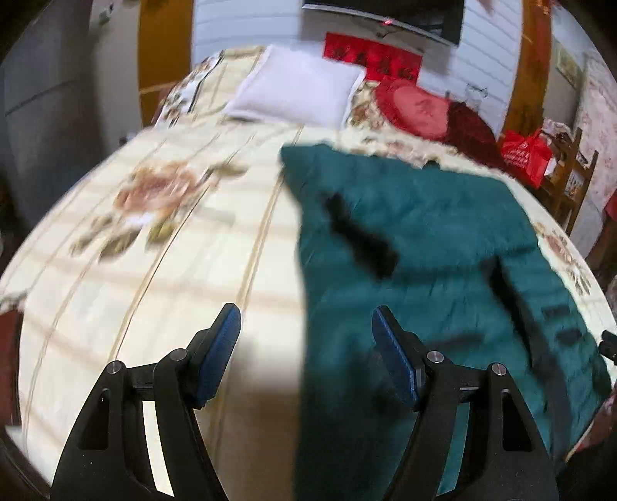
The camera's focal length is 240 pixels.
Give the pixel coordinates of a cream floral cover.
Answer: (162, 247)
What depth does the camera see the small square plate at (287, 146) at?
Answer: This photo doesn't show any small square plate.
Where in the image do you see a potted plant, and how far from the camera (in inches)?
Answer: I can't tell, because I don't see any potted plant.
